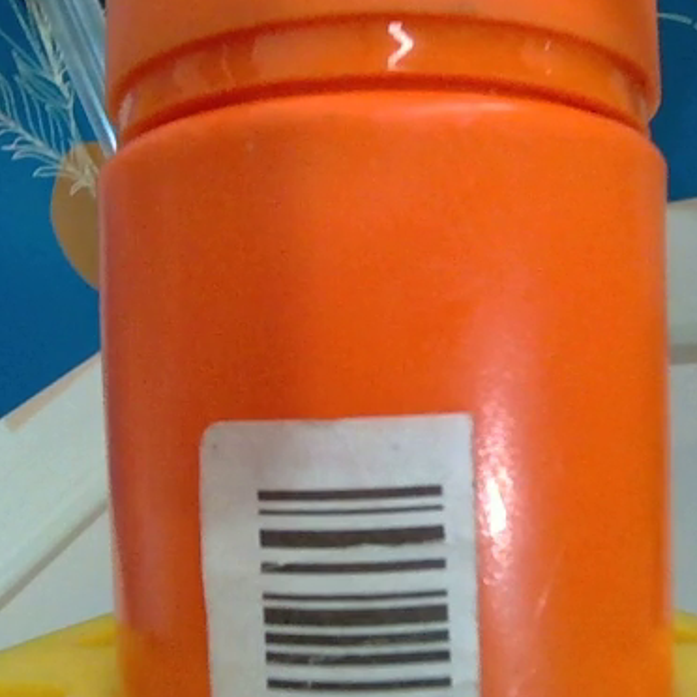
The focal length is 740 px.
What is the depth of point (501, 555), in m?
0.053
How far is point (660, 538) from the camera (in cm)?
6.3
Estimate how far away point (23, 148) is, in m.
0.694
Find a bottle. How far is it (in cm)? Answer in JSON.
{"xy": [383, 383], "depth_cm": 5.2}
